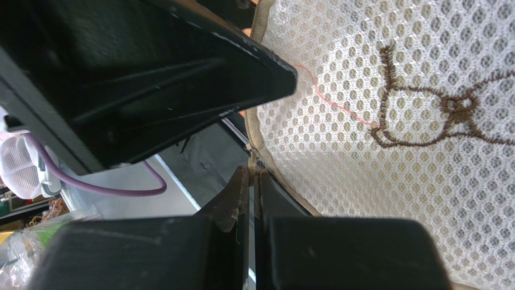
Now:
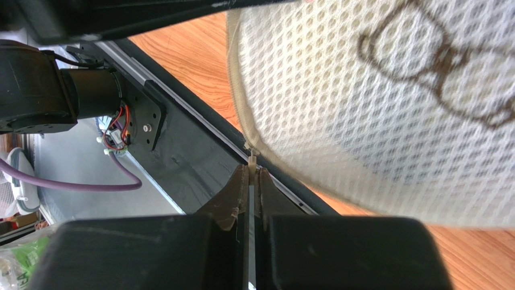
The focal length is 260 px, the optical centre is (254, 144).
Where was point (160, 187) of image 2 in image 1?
[184, 189]
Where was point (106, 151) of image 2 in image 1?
hidden
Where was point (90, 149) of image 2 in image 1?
hidden
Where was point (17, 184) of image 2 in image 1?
[43, 169]
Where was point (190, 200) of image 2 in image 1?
hidden
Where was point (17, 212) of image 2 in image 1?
[40, 195]
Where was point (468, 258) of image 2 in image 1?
out of view
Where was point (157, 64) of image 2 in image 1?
hidden
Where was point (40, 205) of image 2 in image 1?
[61, 190]
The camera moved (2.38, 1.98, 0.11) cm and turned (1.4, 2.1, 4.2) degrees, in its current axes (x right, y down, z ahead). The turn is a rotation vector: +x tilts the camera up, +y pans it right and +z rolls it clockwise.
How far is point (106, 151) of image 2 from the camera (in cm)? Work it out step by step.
In image 1: hidden, so can't triangulate
Estimated depth ≈ 40.3 cm
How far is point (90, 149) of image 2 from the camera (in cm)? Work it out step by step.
In image 1: hidden, so can't triangulate
Estimated depth ≈ 45.5 cm
